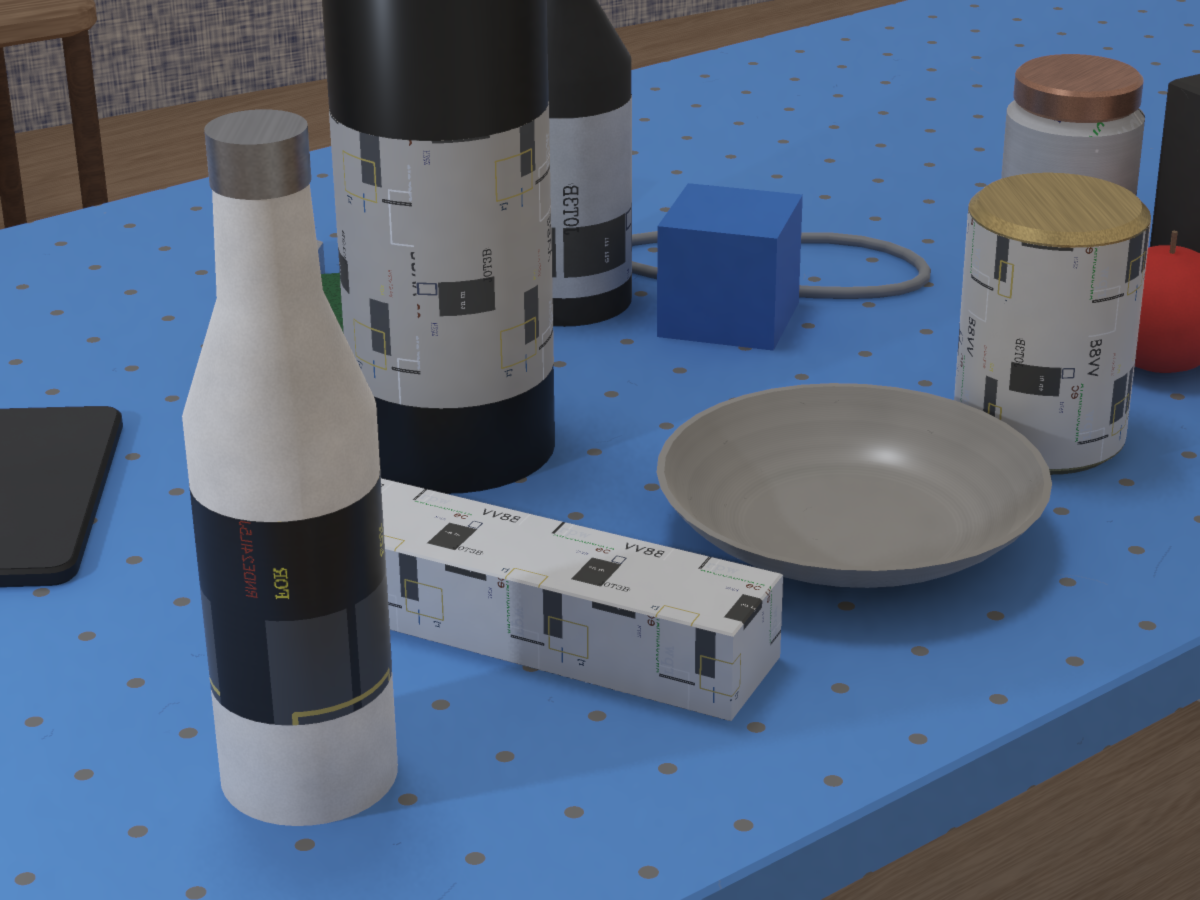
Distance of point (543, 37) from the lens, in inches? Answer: 34.8
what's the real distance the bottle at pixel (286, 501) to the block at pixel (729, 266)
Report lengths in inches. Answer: 16.0
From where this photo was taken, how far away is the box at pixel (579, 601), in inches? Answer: 31.5
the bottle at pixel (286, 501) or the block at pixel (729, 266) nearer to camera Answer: bottle
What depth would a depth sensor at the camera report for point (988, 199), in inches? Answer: 36.7
